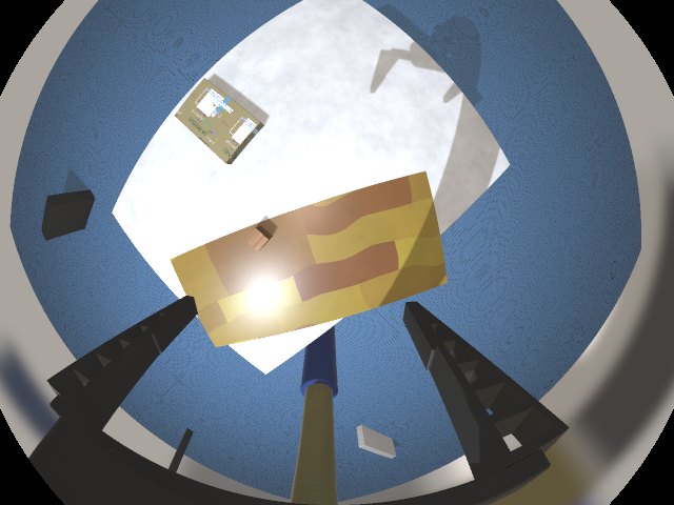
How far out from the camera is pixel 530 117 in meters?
1.154

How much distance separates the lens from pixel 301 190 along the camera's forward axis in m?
0.379

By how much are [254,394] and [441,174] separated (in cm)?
216.4

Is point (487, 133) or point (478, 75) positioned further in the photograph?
point (478, 75)

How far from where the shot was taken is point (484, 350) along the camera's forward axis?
1.697 m

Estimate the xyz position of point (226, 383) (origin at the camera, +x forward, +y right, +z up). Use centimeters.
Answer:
(168.2, -98.8, -117.7)

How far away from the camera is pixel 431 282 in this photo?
1.422 ft

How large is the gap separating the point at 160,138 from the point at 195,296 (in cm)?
34.3

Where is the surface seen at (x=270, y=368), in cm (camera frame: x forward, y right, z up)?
(48.0, -15.7, -27.3)

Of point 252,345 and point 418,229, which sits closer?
point 418,229

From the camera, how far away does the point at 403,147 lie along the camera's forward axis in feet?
1.194

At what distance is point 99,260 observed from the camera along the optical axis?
1331mm

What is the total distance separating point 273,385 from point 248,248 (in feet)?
5.760

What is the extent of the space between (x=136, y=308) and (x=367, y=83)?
7.548 feet

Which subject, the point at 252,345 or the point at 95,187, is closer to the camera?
the point at 252,345

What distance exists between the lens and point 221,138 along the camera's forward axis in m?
0.323

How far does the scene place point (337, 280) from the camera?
0.424 meters
